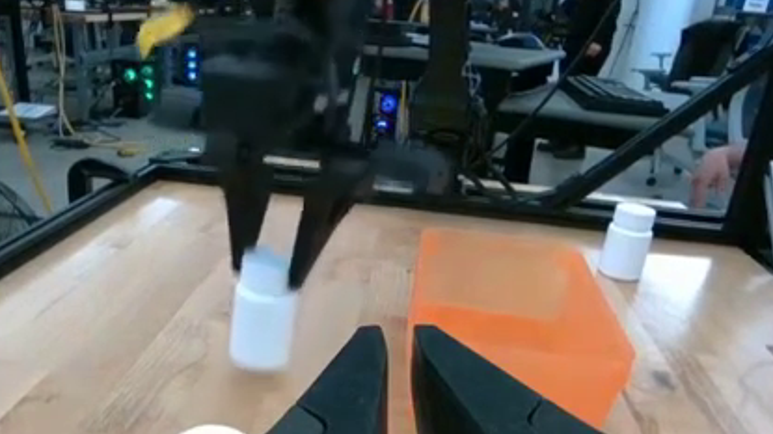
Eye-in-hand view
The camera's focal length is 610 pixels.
<question>Give the along-axis distance from the fingertip plane to the held bottle. In meters, please.</question>
<answer>0.243m</answer>
<question>What's the sideways correction so the jaws line up with the held bottle? In meters, please.</question>
<answer>Left 0.060m</answer>
